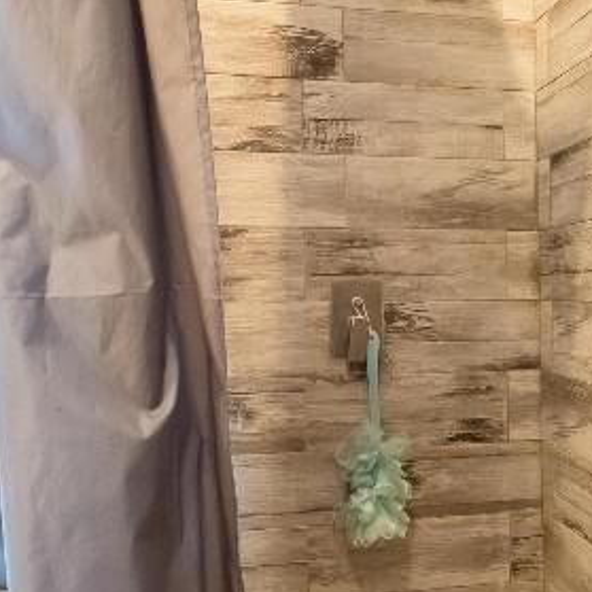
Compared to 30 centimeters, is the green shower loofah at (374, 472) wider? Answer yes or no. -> no
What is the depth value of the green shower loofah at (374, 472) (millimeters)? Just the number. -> 1785
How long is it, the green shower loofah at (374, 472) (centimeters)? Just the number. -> 44.9
